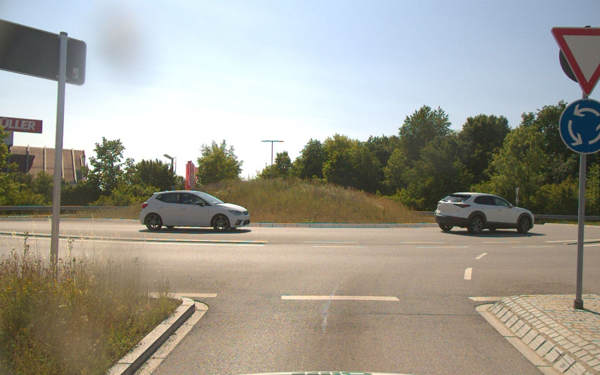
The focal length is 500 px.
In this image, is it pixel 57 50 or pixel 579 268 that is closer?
pixel 57 50

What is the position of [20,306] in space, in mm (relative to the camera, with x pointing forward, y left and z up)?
(4473, 2523, -1026)

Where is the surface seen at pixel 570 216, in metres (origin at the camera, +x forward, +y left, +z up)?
(42.82, -22.56, -2.62)

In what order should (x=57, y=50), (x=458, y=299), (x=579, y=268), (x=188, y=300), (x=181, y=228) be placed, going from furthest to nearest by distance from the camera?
(x=181, y=228)
(x=579, y=268)
(x=458, y=299)
(x=188, y=300)
(x=57, y=50)

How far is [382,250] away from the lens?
12632mm

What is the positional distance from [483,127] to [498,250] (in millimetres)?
61499

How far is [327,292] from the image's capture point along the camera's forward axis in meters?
7.23

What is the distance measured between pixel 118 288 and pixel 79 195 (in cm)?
5942

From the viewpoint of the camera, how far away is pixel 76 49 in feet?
19.2

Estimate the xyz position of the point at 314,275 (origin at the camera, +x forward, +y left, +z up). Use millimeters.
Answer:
(8697, -158, -1496)

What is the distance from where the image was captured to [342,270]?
30.5 ft

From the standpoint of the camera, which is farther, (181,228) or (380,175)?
(380,175)

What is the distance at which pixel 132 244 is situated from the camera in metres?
13.3

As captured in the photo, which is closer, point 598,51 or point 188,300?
point 598,51

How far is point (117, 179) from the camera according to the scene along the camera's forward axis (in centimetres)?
6274

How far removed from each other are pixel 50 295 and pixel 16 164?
53429mm

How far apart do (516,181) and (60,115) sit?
159ft

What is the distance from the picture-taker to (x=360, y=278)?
330 inches

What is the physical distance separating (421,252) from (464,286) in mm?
4453

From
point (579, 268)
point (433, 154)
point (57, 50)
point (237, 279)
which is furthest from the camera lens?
point (433, 154)

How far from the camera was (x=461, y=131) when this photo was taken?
237 ft

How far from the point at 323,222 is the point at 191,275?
13723 millimetres

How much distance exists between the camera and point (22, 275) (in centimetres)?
496
